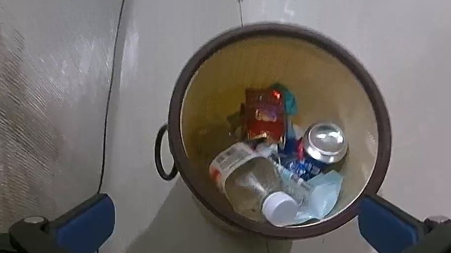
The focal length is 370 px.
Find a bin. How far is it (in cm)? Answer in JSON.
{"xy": [378, 107], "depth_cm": 40.4}
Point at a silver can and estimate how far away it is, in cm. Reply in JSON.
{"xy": [325, 143], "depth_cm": 46.0}
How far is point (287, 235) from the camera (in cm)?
33.4
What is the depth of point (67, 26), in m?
0.388
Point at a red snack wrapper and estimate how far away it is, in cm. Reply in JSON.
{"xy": [263, 115], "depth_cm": 49.7}
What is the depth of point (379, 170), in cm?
37.7
